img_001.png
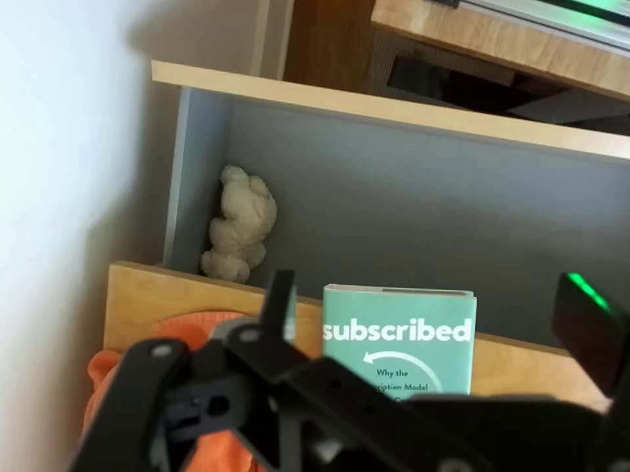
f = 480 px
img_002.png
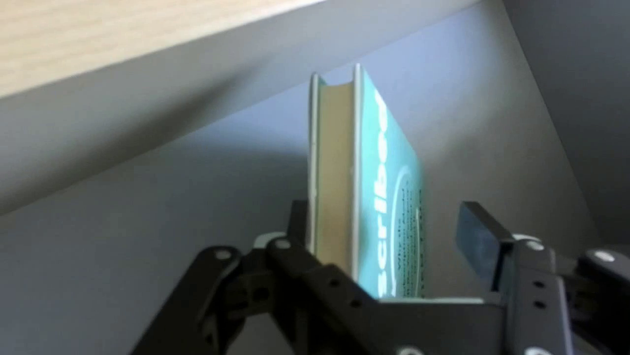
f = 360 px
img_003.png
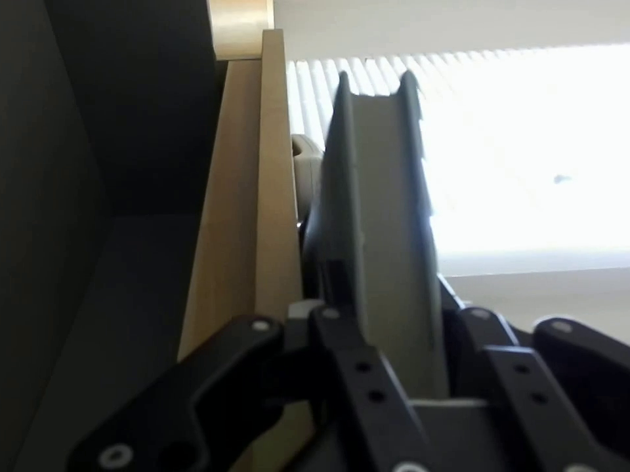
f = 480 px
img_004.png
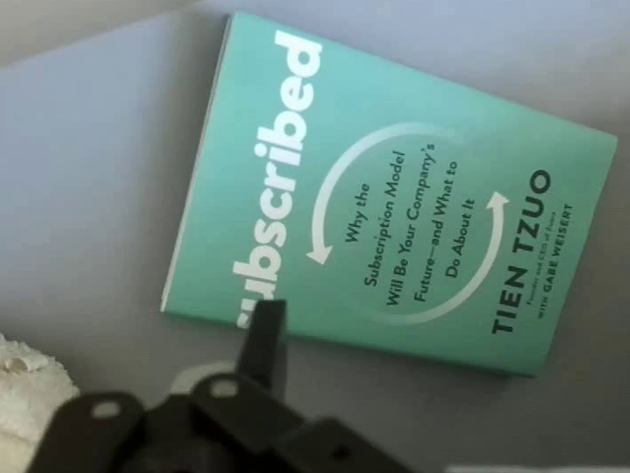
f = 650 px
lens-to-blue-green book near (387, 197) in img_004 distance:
0.364 metres
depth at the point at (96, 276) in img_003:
0.592 metres
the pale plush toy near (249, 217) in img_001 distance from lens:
0.714 metres
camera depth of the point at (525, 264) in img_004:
0.395 metres
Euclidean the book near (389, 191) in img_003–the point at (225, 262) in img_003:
0.157 metres
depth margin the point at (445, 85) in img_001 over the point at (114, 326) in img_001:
0.545 metres
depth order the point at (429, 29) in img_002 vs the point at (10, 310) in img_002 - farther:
the point at (429, 29) in img_002
